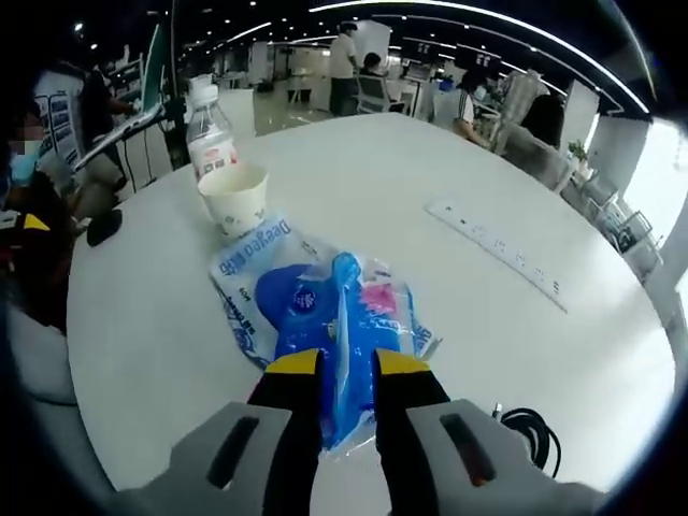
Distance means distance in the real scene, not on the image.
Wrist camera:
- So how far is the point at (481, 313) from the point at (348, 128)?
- My estimate is 575 mm.
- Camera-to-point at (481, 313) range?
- Estimated at 208 mm.
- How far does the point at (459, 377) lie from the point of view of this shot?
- It's about 161 mm away.
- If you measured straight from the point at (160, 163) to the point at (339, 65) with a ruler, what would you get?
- It's about 2667 mm.
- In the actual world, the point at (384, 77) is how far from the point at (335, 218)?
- Just about 2533 mm.
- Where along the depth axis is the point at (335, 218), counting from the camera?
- It's about 292 mm away.
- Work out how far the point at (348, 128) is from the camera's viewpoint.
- Approximately 577 mm.
